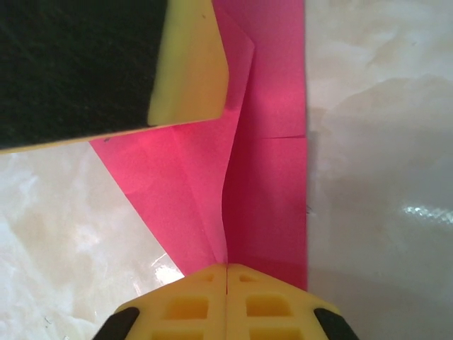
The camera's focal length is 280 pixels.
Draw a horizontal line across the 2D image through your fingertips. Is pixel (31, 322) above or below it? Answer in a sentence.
In the 2D image, pixel (31, 322) is below the fingertips.

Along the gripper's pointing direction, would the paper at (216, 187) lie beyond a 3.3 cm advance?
no

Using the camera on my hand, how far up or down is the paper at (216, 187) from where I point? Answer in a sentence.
The TCP, moving up or down in the tool frame to center on the paper at (216, 187), needs to go 2.3 cm up.

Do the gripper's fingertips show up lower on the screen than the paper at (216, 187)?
Yes.

